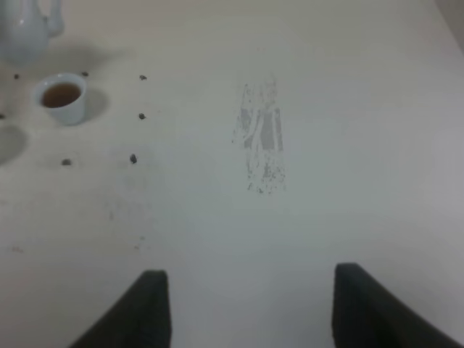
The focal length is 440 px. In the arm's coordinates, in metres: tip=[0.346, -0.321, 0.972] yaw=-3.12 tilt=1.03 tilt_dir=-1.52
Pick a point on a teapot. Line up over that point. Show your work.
Teapot: pixel (26, 30)
Going straight down, the gripper lands: below the picture
Error right in the picture ≈ -0.215 m
Error up in the picture ≈ 0.337 m
Picture right, in the arm's axes = (cos(yaw), sin(yaw)) = (cos(-3.12), sin(-3.12)) = (-1.000, -0.022)
Picture up, in the arm's axes = (-sin(yaw), cos(yaw)) = (0.022, -1.000)
Move = error right * picture right + error up * picture up = -0.215 * (-1.000, -0.022) + 0.337 * (0.022, -1.000) = (0.222, -0.332) m
Goal = tip + move = (0.346, -0.321) + (0.222, -0.332) = (0.568, -0.653) m
Length of the move = sqrt(0.222^2 + (-0.332)^2) = 0.399 m
Already lined up (within 0.02 m)? 0.399 >= 0.02, so no
